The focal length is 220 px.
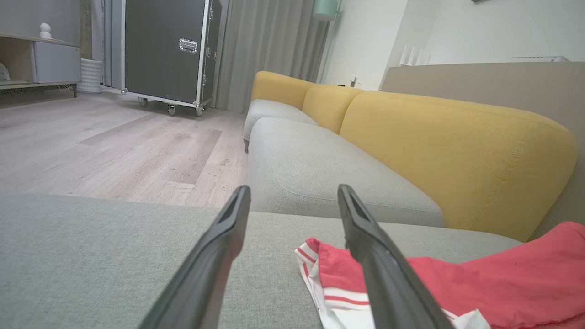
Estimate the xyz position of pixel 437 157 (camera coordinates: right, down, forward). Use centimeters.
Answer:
(51.5, -5.9, 78.1)

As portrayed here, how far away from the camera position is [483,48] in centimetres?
123.9

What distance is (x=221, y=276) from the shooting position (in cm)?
6.7

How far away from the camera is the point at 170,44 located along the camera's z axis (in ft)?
6.561

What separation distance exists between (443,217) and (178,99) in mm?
2365

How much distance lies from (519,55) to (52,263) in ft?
5.731

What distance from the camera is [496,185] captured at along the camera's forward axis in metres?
0.607

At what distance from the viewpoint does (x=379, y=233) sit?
0.074 m

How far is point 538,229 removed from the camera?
694 mm

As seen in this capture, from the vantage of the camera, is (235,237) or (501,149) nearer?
(235,237)

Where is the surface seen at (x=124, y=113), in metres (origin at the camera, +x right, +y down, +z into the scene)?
(-1.491, -0.542, 1.940)

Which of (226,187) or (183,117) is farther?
(183,117)

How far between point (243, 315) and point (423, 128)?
0.932 m

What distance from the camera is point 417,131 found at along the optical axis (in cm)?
89.8

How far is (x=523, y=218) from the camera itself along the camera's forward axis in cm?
64.2

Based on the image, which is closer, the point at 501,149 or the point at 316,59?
the point at 501,149

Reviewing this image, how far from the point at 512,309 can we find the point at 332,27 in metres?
3.571

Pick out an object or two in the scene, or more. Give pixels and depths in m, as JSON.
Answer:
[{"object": "red cloth", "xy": [502, 278], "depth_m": 0.258}]
